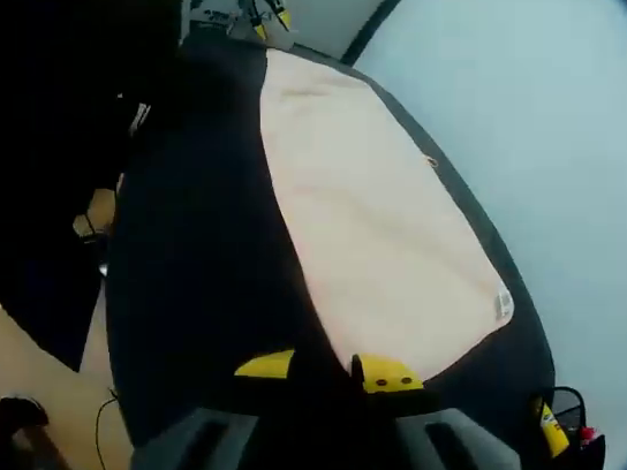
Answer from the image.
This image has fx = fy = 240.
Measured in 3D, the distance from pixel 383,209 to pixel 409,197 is 7.5 cm.
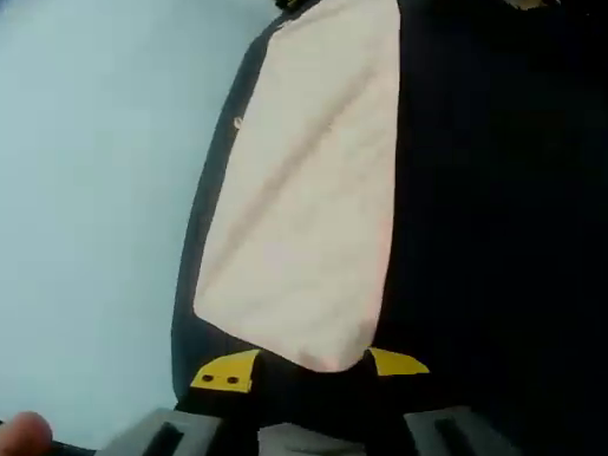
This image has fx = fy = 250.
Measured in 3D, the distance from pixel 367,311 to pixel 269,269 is 11.9 cm.
